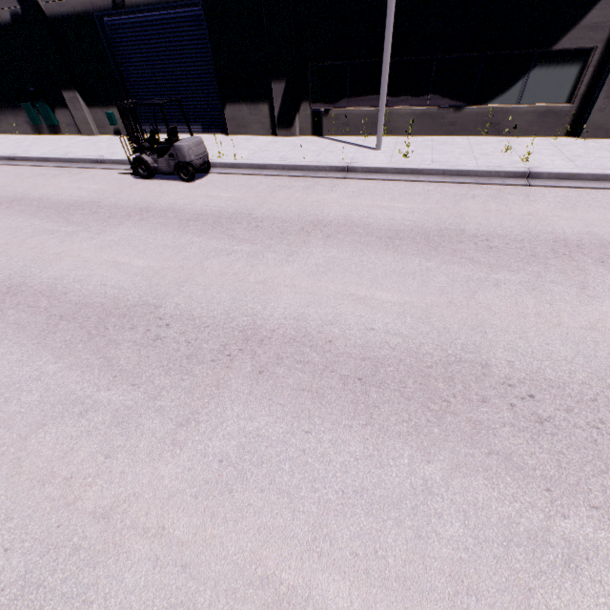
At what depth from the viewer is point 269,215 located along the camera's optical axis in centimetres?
773

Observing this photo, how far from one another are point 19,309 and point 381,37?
1296 centimetres

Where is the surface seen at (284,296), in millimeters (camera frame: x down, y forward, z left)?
(-138, 5191, 349)

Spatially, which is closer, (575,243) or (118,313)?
(118,313)

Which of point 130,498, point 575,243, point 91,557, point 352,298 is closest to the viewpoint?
point 91,557

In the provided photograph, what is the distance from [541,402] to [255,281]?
444 cm

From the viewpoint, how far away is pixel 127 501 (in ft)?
9.62

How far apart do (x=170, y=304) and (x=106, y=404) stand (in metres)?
1.91

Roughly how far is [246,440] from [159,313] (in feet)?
9.26

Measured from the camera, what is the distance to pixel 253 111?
13.1 metres

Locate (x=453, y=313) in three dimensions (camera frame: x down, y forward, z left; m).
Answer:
(0.12, 4.65, -2.26)

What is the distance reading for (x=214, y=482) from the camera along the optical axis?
302 cm

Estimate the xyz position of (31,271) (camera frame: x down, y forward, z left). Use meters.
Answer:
(-0.70, 6.33, 5.67)

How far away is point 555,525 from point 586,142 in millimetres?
12537

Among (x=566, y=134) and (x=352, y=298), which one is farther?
(x=566, y=134)

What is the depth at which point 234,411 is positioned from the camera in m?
3.60

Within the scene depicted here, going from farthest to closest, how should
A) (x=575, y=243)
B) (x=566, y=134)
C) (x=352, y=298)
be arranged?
1. (x=566, y=134)
2. (x=575, y=243)
3. (x=352, y=298)

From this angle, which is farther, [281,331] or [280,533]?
[281,331]

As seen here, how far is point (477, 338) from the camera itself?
4.23 metres

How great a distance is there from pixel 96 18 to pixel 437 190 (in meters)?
15.5

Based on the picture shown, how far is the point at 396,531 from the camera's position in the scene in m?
2.63

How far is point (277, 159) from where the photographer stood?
1059cm

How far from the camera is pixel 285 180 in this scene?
9.68 meters
